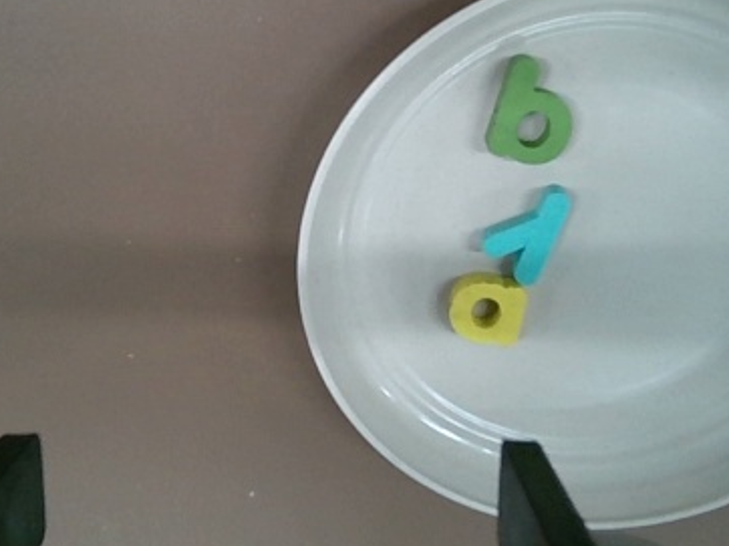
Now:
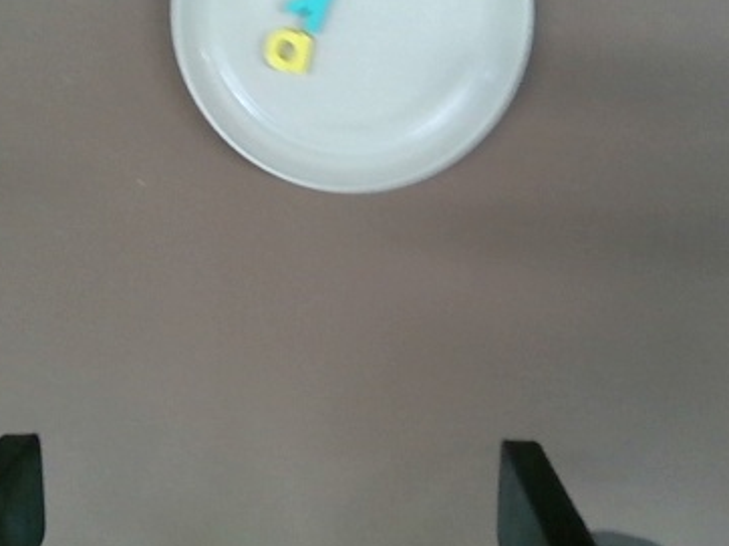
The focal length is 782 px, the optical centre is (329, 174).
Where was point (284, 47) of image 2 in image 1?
[481, 307]
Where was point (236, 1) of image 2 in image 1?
[397, 237]
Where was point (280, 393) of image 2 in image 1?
out of view
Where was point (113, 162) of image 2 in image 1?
[207, 469]
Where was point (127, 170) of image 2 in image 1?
[230, 479]
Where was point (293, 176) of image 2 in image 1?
hidden
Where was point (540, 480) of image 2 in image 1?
on the gripper
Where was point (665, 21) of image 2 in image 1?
out of view
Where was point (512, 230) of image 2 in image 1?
out of view
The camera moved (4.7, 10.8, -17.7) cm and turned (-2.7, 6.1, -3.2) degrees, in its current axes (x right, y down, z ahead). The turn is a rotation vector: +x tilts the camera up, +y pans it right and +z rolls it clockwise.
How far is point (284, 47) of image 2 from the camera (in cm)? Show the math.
In image 1: (481, 307)
Lens distortion: small
Without the rotation = (481, 307) rotated by (2.7, -6.1, 3.2) degrees = (389, 274)
Disparity in y = 274 - 47 = 227 px
Pixels from centre = 274 - 174 = 100 px
Depth = (focal length * move down - pixels from centre * move ahead) / disparity = (782 * 10.8 - 100 * (-17.7)) / 227 = (8445.6 - (-1770)) / 227 = 10215.6 / 227 = 45.0 cm
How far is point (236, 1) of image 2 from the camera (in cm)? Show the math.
In image 1: (397, 237)
Lens distortion: small
Without the rotation = (397, 237) rotated by (2.7, -6.1, 3.2) degrees = (311, 201)
Disparity in y = 201 - 1 = 200 px
Pixels from centre = 201 - 174 = 27 px
Depth = (focal length * move down - pixels from centre * move ahead) / disparity = (782 * 10.8 - 27 * (-17.7)) / 200 = (8445.6 - (-477.9)) / 200 = 8923.5 / 200 = 44.6 cm
